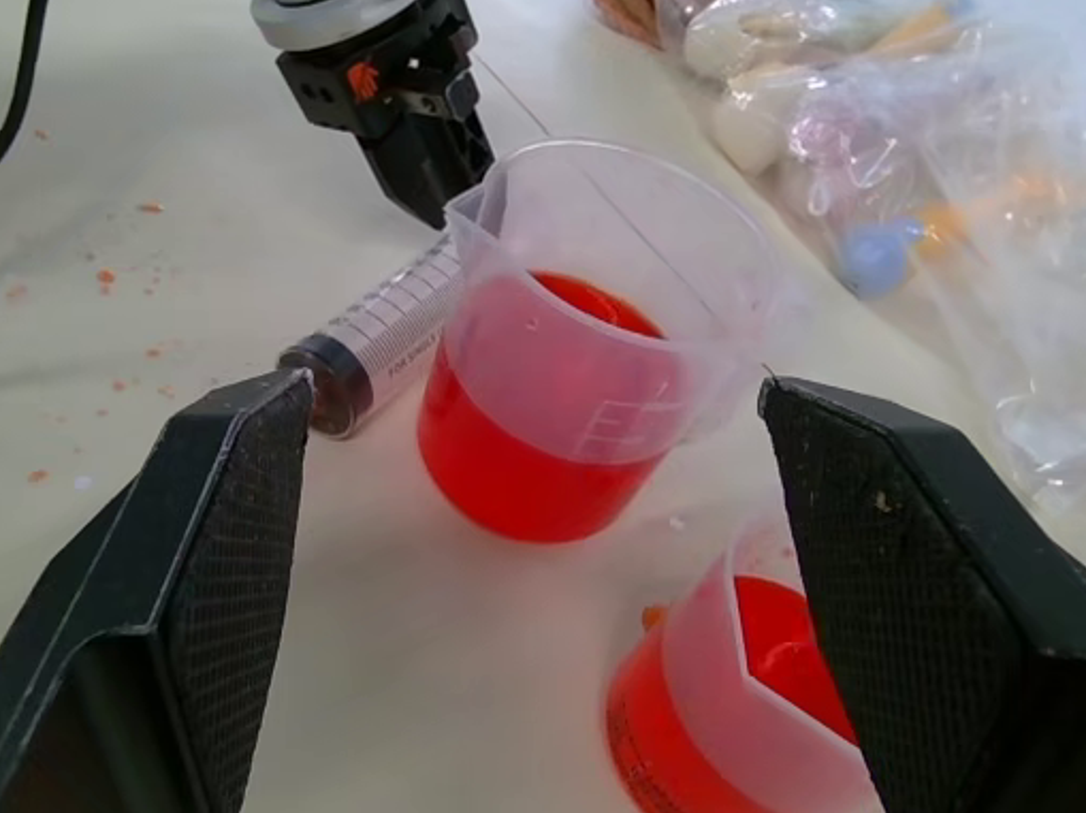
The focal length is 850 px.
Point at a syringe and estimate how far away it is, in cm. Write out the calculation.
Pixel: (376, 346)
Opposite edges: (358, 302), (413, 378)
Size in pixels = √((413 - 358)² + (378 - 302)²) = 94 px
Actual size ≈ 3.4 cm
Depth = focal length · actual size / size in pixels = 850 · 3.4 / 94 = 30.7 cm
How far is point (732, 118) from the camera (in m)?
0.48
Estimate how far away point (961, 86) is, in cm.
49.9
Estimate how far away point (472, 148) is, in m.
0.32
